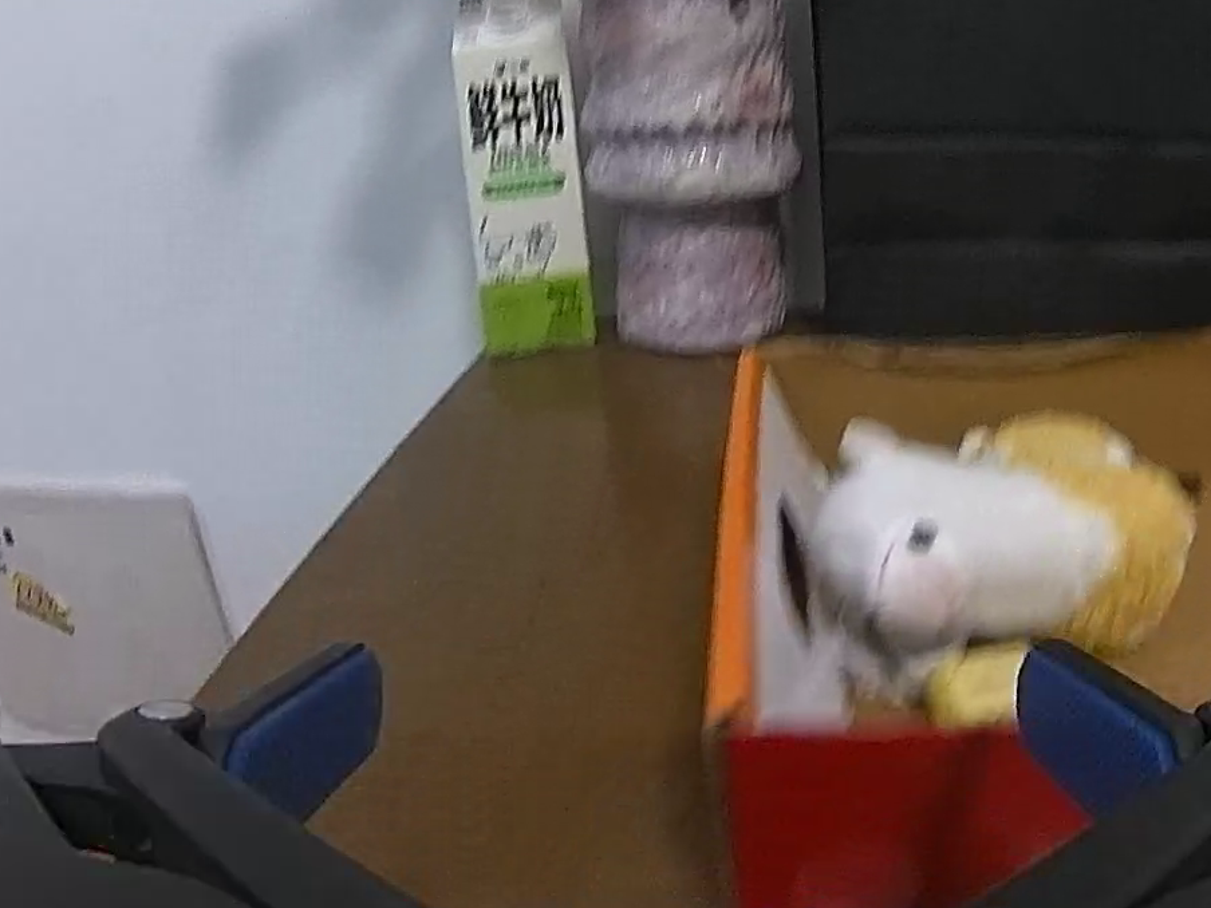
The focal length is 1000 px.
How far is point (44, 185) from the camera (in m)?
0.75
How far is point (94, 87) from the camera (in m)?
0.72
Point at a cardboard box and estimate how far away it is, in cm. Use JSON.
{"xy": [876, 820], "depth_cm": 18.4}
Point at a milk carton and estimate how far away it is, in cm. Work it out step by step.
Pixel: (511, 83)
Endpoints: (467, 175), (579, 163)
Size in the image = √((579 - 467)² + (175 - 163)²) = 113 px
Physical size ≈ 7.1 cm
Depth = focal length · physical size / size in the image = 1000 · 7.1 / 113 = 62.8 cm
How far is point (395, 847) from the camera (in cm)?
24.5
